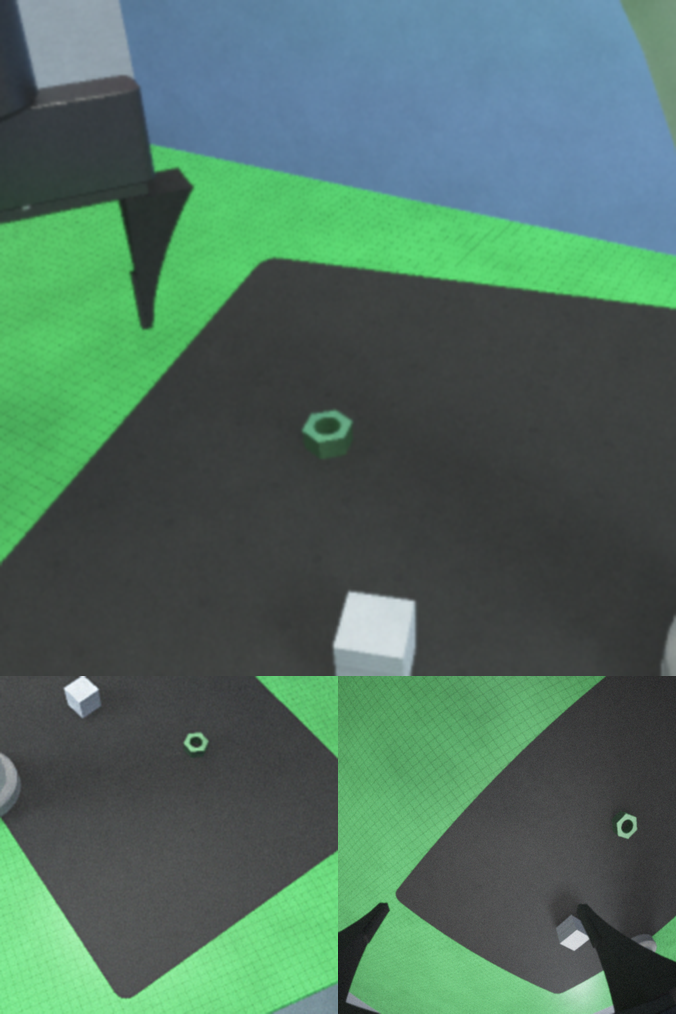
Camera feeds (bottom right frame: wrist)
### Camera distance of the nut at (628,826) (centimetres)?
about 21.8 cm

### Which one is more distant from the lens: pixel (660,913) or pixel (438,736)?
pixel (660,913)

### Based on this photo, what's the distance between pixel (461,676) and the block at (572,933) (centimetres)?
about 31.6 cm

### Could you check if pixel (461,676) is closer to the camera than 8.8 cm?
nope

